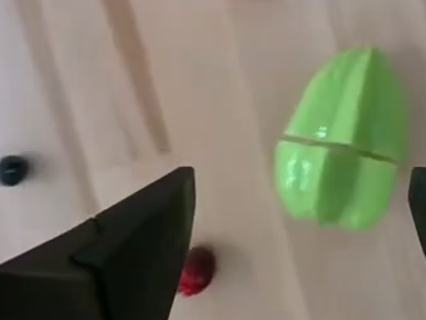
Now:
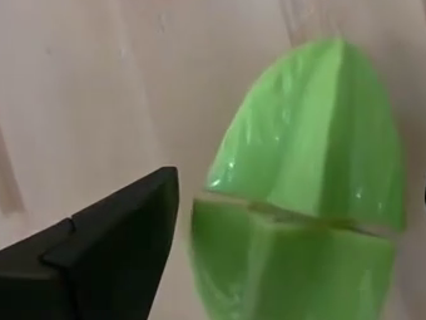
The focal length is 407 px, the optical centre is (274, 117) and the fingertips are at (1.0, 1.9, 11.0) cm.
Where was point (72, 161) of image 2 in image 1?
[200, 121]
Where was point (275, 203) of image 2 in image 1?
[327, 139]
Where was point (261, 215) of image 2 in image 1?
[319, 146]
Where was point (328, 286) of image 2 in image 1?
[357, 189]
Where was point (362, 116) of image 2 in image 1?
[379, 91]
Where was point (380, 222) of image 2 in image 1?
[388, 154]
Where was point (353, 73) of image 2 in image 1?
[374, 66]
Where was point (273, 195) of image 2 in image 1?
[327, 138]
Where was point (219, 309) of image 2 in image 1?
[295, 201]
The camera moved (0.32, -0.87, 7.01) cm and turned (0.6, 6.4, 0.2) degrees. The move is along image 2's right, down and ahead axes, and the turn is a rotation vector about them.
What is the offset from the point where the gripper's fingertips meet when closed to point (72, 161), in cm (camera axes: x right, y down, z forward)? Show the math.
Same point in image 1: (200, 121)
Lens distortion: small
With the camera's turn undone = (200, 121) rotated by (-0.6, -6.4, -0.2) degrees = (152, 126)
Shift in x = 152 - 72 = 80 px
Pixels from centre = 152 - 274 = -122 px
Depth = (focal length * move right - pixels from centre * move ahead) / shift = (407 * 0.32 - (-122) * 7.01) / 80 = (130.24 - (-855.22)) / 80 = 985.46 / 80 = 12.3 cm
Right of the camera = (x - centre x) * depth / focal length = (72 - 274) * 12.3 / 407 = -6.1 cm
Down from the camera = (y - centre y) * depth / focal length = (161 - 117) * 12.3 / 407 = 1.3 cm
Offset = (right, down, depth) - fingertips = (-6.1, 1.3, 12.3) - (1.0, 1.9, 11.0) = (-7.1, -0.6, 1.3) cm
Is that point where the fingertips would close? no
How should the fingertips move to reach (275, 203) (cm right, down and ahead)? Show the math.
Same point in image 1: (327, 139)
Lens distortion: small
With the camera's turn undone = (327, 139) rotated by (-0.6, -6.4, -0.2) degrees = (281, 143)
Shift in y = 143 - 203 = -60 px
Pixels from centre = 143 - 117 = 26 px
Depth = (focal length * move down - pixels from centre * move ahead) / shift = (407 * (-0.87) - 26 * 7.01) / (-60) = (-354.09 - 182.26) / (-60) = -536.35 / (-60) = 8.9 cm
Right of the camera = (x - centre x) * depth / focal length = (275 - 274) * 8.9 / 407 = 0.0 cm
Down from the camera = (y - centre y) * depth / focal length = (203 - 117) * 8.9 / 407 = 1.9 cm
Offset = (right, down, depth) - fingertips = (0.0, 1.9, 8.9) - (1.0, 1.9, 11.0) = (-1.0, 0.0, -2.1) cm
Is that point where the fingertips would close? yes
